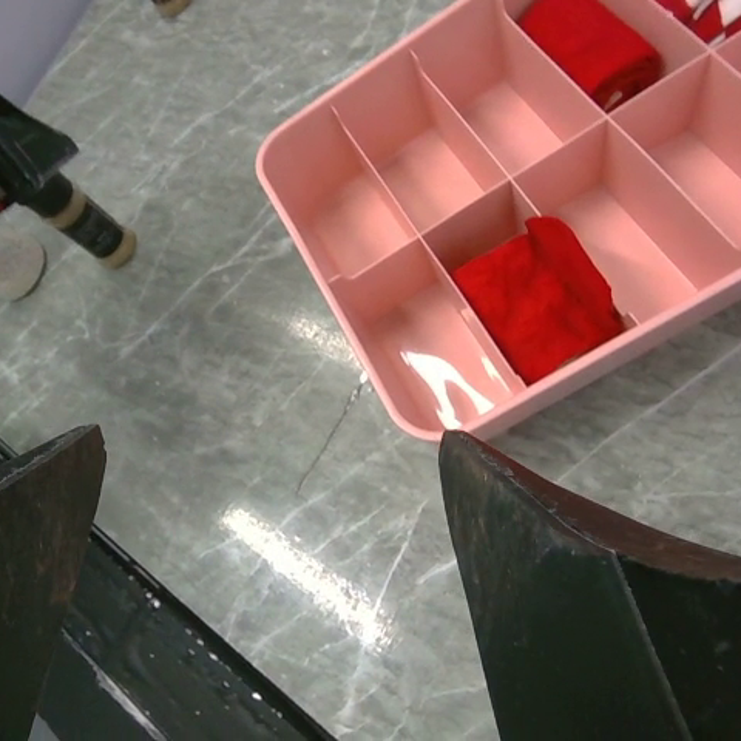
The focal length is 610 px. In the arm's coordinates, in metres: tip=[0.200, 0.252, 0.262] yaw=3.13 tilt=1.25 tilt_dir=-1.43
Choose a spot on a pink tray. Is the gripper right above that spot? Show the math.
Pink tray: pixel (460, 135)
Where the gripper would land: (455, 524)
Offset right in the image ~ 0.032 m
Offset up in the image ~ 0.238 m
Image right, in the arm's axes = (cos(yaw), sin(yaw)) = (cos(3.13), sin(3.13)) = (-1.000, 0.012)
Image up, in the arm's axes = (-sin(yaw), cos(yaw)) = (-0.012, -1.000)
Move = offset right * image right + offset up * image up = 0.032 * (-1.000, 0.012) + 0.238 * (-0.012, -1.000) = (-0.035, -0.238) m
Goal = tip + move = (0.200, 0.252) + (-0.035, -0.238) = (0.165, 0.014) m
Length of the move = sqrt((-0.035)**2 + (-0.238)**2) = 0.241 m
Lined up (within 0.02 m)? 0.241 >= 0.02, so no
